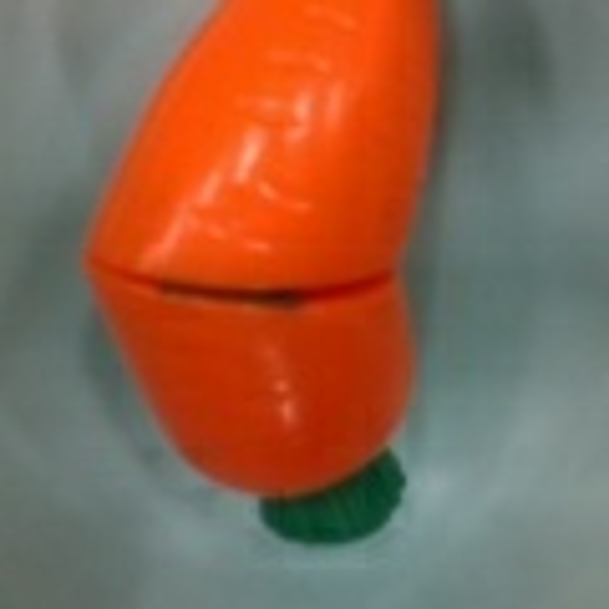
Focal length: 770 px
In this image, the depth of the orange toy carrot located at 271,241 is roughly 7 centimetres.
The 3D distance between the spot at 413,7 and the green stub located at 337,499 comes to 6 centimetres.
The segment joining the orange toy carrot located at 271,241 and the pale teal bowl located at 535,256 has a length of 5 centimetres.
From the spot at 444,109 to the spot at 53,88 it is 5 centimetres.
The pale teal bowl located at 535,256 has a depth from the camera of 11 centimetres.
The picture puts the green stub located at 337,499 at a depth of 10 centimetres.
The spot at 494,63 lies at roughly 10 centimetres from the camera.
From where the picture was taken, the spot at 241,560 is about 12 centimetres away.
